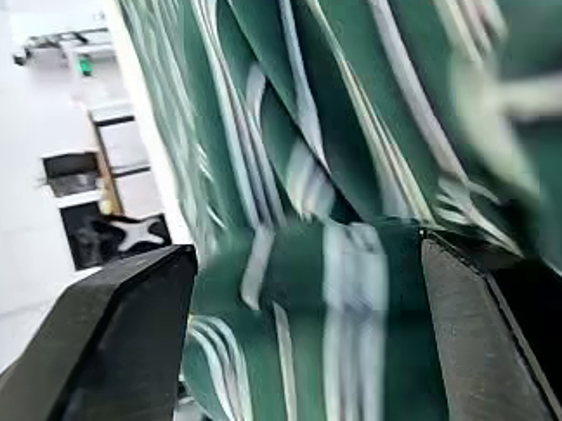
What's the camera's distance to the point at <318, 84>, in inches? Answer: 4.6
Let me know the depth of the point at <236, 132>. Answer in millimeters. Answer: 153
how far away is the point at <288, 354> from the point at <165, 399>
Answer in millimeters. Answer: 45
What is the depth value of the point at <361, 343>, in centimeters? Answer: 10.4
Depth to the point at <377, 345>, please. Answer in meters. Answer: 0.101
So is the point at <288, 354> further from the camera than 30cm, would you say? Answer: No.
